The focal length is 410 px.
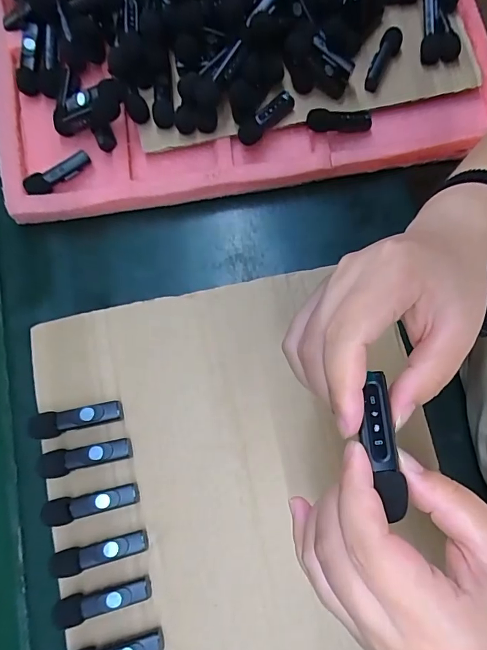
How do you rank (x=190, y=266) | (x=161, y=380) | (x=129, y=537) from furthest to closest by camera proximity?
(x=190, y=266) > (x=161, y=380) > (x=129, y=537)

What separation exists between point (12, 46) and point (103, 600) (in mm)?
509

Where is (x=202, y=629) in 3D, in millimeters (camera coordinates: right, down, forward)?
(-30, 220, 277)

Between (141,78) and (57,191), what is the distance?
13.3 cm

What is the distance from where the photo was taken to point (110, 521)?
30.5 cm

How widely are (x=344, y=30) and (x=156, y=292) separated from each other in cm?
30.9

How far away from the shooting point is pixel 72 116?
0.420 meters

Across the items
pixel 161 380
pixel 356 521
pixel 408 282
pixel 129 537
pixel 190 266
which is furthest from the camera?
pixel 190 266

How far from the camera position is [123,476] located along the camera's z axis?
1.033ft

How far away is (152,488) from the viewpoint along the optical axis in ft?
1.026

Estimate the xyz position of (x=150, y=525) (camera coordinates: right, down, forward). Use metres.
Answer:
(-0.070, 0.153, 0.305)

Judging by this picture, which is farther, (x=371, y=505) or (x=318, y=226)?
(x=318, y=226)

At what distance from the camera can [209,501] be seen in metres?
0.308

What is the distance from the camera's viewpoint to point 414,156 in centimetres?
41.2

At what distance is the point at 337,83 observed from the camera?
0.421 m

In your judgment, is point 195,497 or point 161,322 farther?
point 161,322

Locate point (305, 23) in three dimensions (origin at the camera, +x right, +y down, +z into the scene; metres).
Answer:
(0.061, -0.273, 0.414)

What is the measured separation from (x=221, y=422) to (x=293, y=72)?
33.3 cm

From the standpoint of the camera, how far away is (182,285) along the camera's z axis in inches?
16.37

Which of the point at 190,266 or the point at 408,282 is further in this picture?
the point at 190,266

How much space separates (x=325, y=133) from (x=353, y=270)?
287 millimetres

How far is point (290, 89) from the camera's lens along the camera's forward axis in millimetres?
423

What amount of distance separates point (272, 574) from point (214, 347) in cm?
18.2
